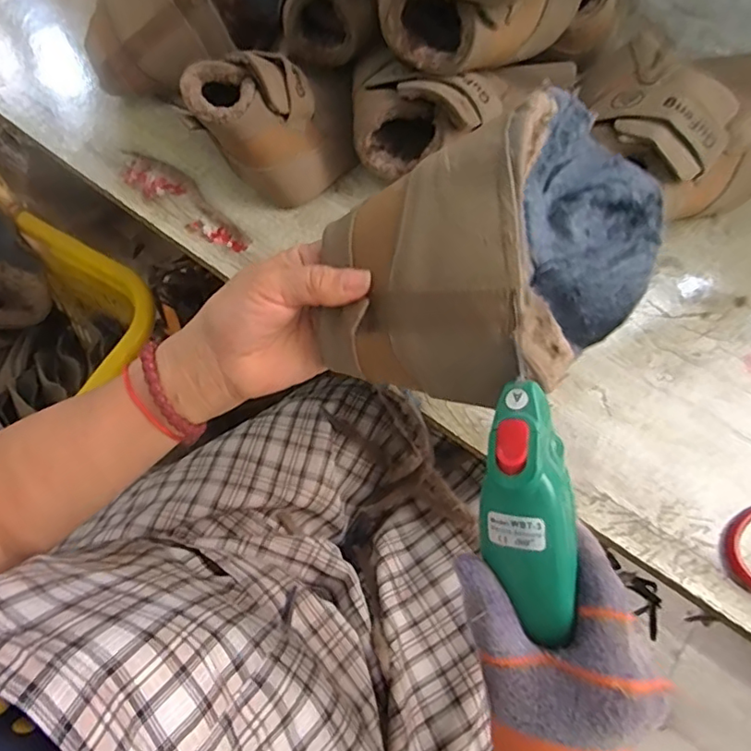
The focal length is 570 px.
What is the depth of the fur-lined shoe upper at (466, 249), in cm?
34.1
